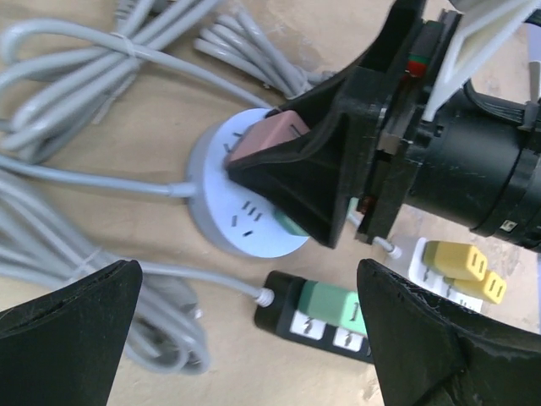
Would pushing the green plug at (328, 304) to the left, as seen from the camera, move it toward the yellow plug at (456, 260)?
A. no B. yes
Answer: A
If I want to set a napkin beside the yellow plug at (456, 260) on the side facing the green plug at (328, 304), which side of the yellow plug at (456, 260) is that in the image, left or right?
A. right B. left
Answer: B
